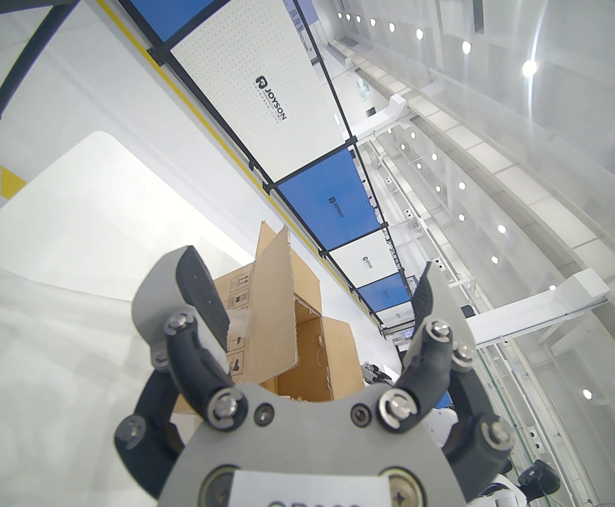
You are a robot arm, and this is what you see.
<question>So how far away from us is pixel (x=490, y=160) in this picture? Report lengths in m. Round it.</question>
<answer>5.9</answer>
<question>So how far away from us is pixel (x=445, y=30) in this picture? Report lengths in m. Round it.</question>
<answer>5.3</answer>
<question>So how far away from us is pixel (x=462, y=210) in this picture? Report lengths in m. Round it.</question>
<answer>7.6</answer>
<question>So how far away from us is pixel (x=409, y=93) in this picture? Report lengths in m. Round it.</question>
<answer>7.3</answer>
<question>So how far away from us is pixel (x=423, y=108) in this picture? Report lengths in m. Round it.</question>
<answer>7.0</answer>
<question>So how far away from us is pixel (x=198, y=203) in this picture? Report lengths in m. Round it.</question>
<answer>1.6</answer>
